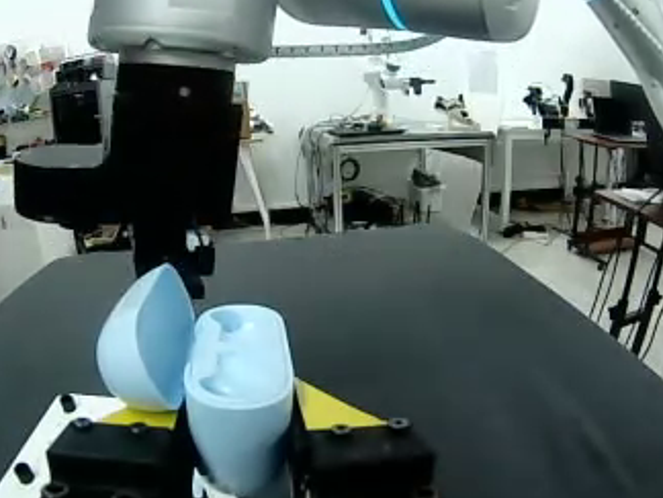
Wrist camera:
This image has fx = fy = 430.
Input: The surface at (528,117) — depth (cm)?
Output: 284.9 cm
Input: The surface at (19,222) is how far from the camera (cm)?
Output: 173.7 cm
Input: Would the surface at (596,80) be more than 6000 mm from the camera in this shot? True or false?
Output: false
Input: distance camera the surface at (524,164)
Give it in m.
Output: 3.311 m
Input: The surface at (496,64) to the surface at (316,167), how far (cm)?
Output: 139.1 cm
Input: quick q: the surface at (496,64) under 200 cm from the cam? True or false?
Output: false
